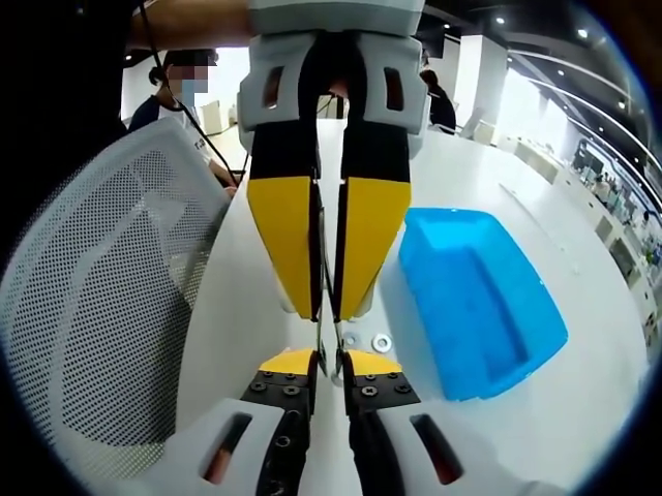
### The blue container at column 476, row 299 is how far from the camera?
0.179 m

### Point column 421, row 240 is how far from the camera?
0.165 m

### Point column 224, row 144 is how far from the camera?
2.725 m

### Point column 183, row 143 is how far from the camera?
0.205 m

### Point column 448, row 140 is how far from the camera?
0.649 m

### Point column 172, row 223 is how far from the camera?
0.194 m

